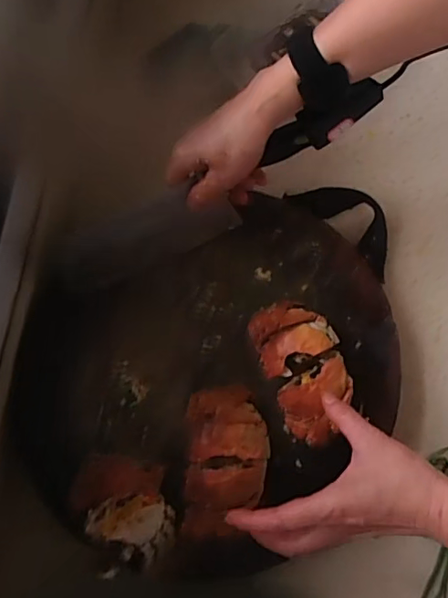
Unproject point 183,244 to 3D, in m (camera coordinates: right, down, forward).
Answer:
(-0.034, -0.053, 0.492)

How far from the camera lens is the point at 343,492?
37.0cm

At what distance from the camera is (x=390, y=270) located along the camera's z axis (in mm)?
505

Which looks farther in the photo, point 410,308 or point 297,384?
point 410,308

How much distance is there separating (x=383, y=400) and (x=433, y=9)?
314 millimetres

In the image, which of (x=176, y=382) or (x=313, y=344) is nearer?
(x=313, y=344)

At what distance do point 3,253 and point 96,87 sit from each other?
0.580 feet

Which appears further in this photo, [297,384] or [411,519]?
[297,384]

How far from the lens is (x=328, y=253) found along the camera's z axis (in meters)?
0.477

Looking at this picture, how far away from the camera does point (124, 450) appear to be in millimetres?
481

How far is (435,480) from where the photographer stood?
1.146 feet

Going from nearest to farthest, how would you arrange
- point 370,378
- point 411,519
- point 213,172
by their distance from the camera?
point 411,519 < point 213,172 < point 370,378

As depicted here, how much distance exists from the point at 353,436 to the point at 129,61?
41.2 centimetres

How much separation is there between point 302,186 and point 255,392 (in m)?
0.208

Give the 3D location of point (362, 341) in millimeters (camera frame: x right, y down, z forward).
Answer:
(129, 38, 465)

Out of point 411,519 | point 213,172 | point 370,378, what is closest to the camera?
point 411,519

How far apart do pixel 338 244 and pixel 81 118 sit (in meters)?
0.273

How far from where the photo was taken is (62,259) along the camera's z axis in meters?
0.492

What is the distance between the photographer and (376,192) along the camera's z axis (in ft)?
1.672

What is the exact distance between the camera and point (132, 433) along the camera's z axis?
0.484 m

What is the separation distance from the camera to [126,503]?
0.445m

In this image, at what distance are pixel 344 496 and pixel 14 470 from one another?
0.300 m

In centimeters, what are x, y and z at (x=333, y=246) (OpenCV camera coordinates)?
(10.6, -5.0, 47.7)
